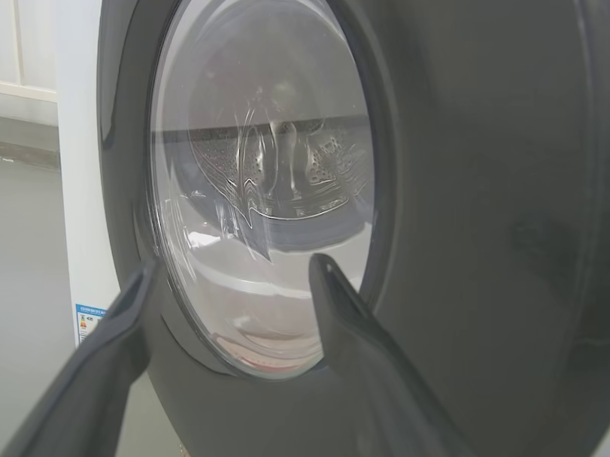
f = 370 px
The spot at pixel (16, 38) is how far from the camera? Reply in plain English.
The photo places the spot at pixel (16, 38) at a depth of 38.4 inches.
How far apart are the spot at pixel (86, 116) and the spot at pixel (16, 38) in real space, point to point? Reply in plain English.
The actual distance between the spot at pixel (86, 116) and the spot at pixel (16, 38) is close to 39.2 inches.
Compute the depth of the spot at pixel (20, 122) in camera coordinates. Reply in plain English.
From the lens, the spot at pixel (20, 122) is about 45.1 inches away.
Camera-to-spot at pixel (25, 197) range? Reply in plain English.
Seen from the camera, the spot at pixel (25, 197) lies at a depth of 37.0 inches.
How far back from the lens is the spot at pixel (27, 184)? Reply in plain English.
In camera coordinates, the spot at pixel (27, 184) has a depth of 39.3 inches.
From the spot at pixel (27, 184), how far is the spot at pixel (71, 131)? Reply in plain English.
The straight-line distance between the spot at pixel (27, 184) and the spot at pixel (71, 131) is 32.7 inches.
